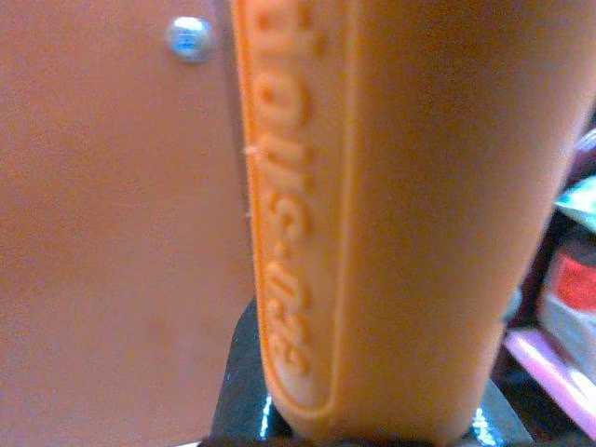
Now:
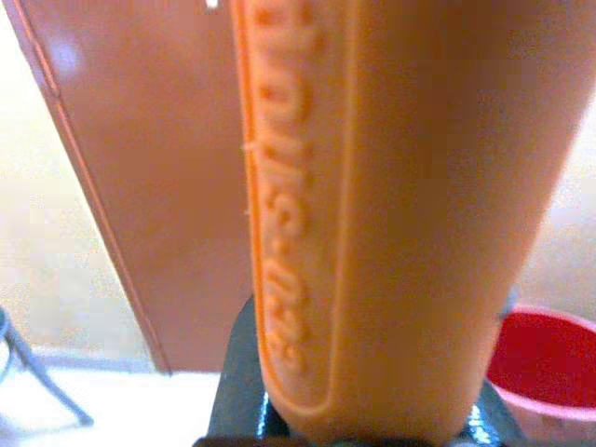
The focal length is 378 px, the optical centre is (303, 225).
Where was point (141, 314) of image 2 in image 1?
out of view
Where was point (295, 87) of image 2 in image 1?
moved
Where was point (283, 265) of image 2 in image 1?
moved
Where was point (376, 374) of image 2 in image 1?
moved
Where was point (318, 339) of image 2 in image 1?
moved
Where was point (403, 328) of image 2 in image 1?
moved
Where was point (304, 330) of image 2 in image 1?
moved
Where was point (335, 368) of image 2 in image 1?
moved
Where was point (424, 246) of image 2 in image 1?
moved
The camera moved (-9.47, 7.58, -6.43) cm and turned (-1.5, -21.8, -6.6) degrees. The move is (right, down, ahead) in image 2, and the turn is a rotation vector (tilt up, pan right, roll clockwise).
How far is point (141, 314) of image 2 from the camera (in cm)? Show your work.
In image 1: out of view, so can't triangulate
Estimated depth ~ 103.0 cm
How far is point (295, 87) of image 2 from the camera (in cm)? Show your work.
In image 1: it moved, so can't triangulate
Estimated depth ~ 4.9 cm
